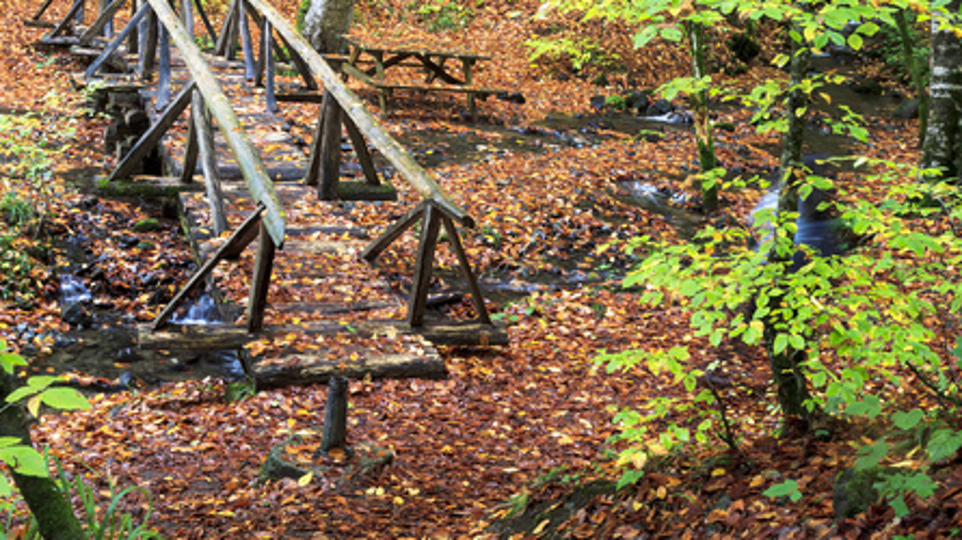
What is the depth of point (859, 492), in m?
2.816
